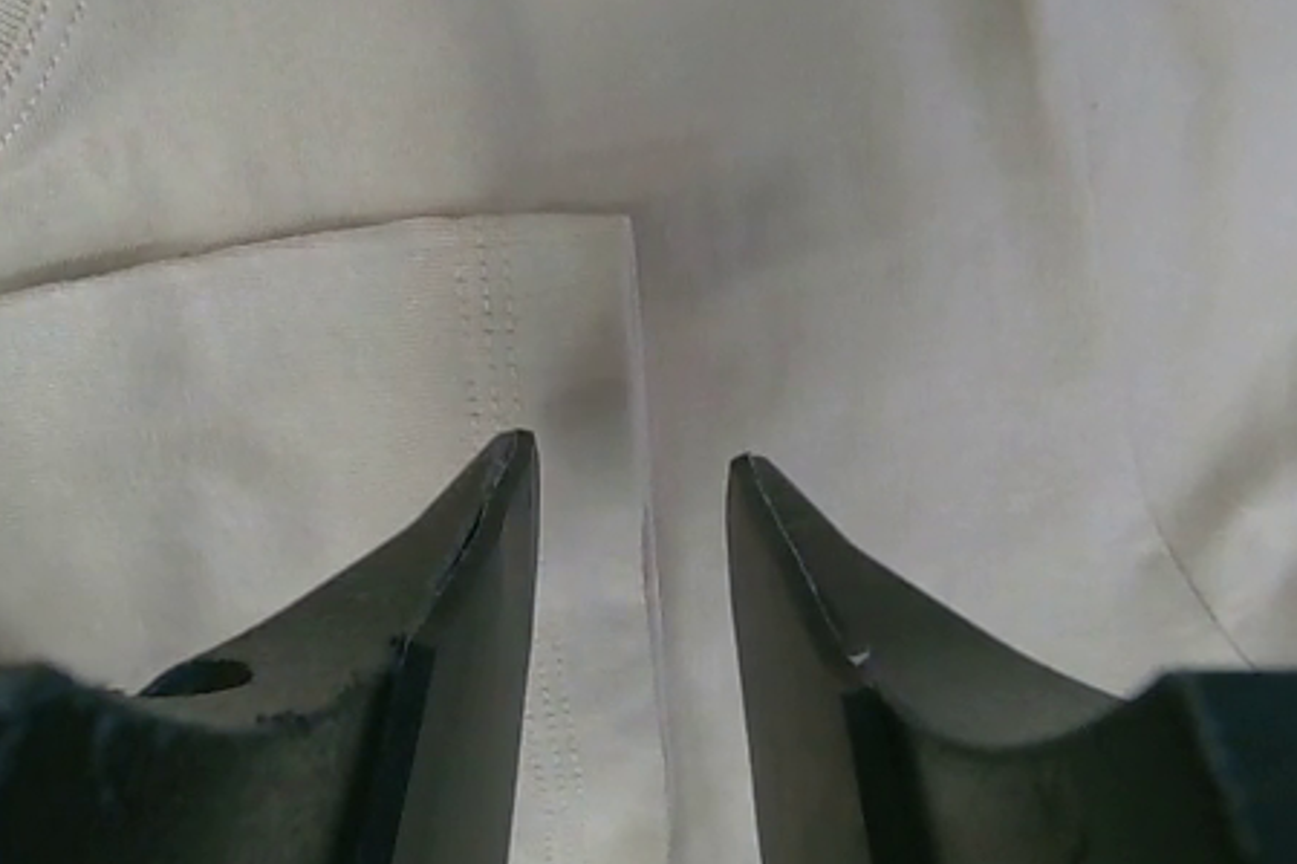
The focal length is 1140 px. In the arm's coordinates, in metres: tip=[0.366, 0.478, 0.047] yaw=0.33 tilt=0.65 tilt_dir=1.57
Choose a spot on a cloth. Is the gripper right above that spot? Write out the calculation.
Cloth: at (1026, 21)
Going straight down, the gripper lands at: (584, 412)
Error right in the picture ≈ 0.071 m
Error up in the picture ≈ 0.058 m
Picture right, in the arm's axes = (cos(yaw), sin(yaw)) = (cos(0.33), sin(0.33)) = (0.946, 0.324)
Picture up, in the arm's axes = (-sin(yaw), cos(yaw)) = (-0.324, 0.946)
Move = error right × picture right + error up × picture up = 0.071 × (0.946, 0.324) + 0.058 × (-0.324, 0.946) = (0.048, 0.078) m
Goal = tip + move = (0.366, 0.478) + (0.048, 0.078) = (0.414, 0.556) m
Distance to move = √(0.048² + 0.078²) = 0.092 m
Lined up (within 0.02 m)? 0.092 ≥ 0.02, so no
